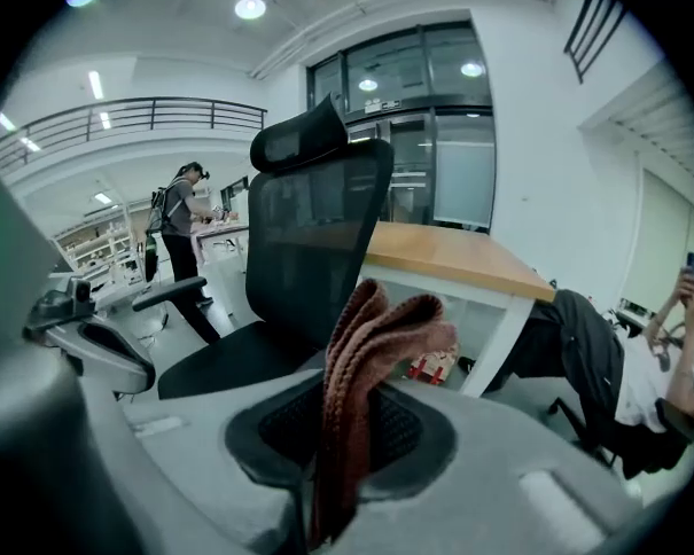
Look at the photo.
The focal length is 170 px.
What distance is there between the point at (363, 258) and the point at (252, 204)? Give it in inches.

About 18.3 inches.

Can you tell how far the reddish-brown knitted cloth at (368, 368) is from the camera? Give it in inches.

I'd say 3.1 inches.

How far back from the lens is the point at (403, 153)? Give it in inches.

I'd estimate 95.4 inches.

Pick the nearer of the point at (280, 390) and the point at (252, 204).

Pretty sure it's the point at (280, 390).

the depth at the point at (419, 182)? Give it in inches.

I'd estimate 97.3 inches.

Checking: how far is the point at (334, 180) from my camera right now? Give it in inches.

14.6 inches.

